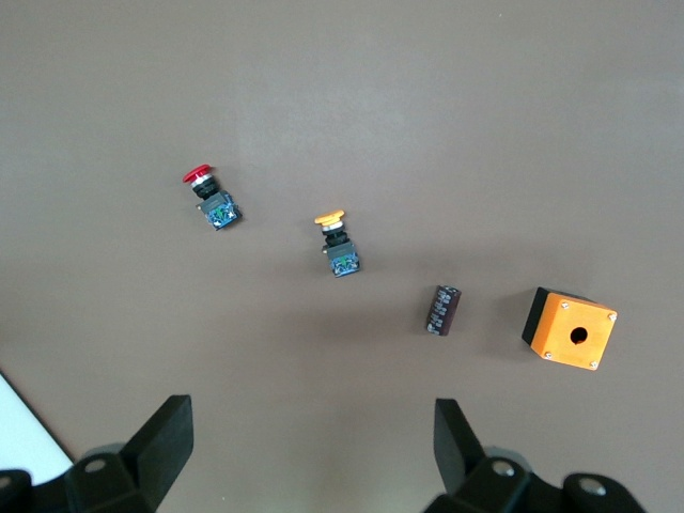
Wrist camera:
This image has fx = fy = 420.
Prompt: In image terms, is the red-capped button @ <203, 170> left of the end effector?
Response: yep

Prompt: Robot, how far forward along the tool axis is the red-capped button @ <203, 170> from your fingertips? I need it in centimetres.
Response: 36.3cm

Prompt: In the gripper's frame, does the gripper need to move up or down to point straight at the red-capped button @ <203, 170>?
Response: up

